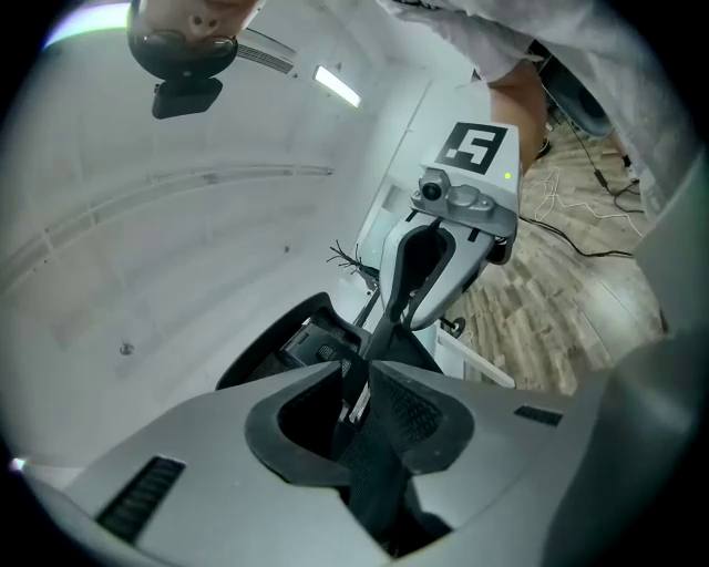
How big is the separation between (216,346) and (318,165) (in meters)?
5.827

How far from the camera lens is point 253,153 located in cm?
213.3

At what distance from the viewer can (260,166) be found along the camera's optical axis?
7.953 ft

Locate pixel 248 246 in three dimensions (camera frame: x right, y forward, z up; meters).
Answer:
(-2.547, 3.558, 0.903)

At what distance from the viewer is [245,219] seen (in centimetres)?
304.7

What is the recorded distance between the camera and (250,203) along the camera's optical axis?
9.577ft

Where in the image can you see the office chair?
(382,442)

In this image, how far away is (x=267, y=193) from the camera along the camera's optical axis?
3.120 meters

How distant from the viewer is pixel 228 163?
188.6 cm

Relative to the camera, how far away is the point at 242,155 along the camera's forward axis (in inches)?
78.40

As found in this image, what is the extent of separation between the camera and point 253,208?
3054 mm

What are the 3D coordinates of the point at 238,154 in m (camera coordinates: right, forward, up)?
(-1.851, 1.935, 2.064)
